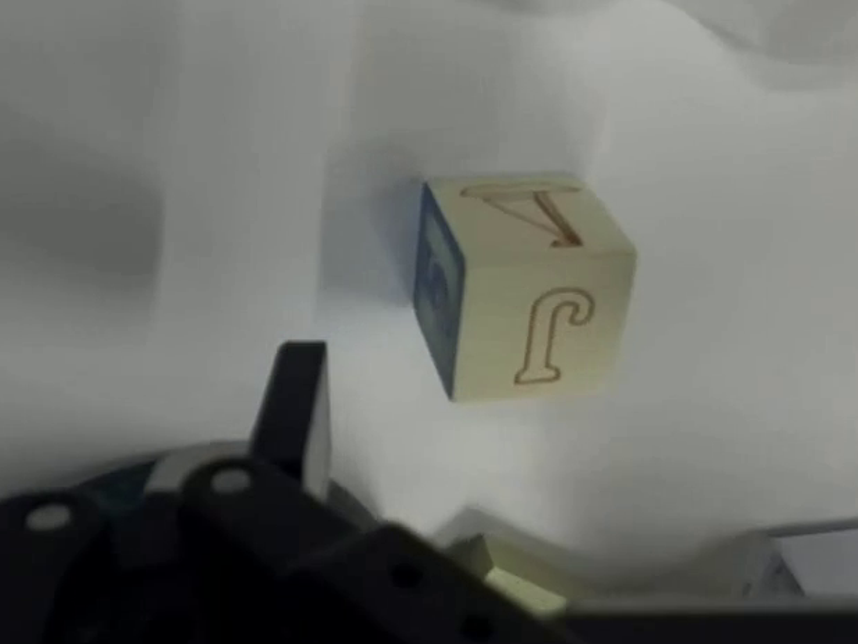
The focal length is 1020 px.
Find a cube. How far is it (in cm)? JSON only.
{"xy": [524, 249], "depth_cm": 16.7}
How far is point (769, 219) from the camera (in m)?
0.21
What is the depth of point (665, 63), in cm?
18.9
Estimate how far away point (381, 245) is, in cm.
19.5
